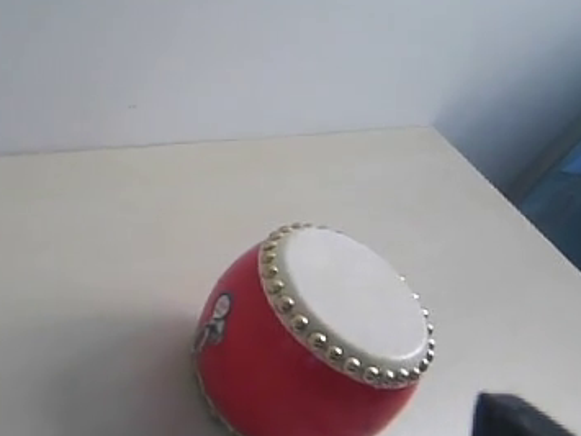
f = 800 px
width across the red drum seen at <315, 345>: 14 cm
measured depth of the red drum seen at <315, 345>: 44 cm
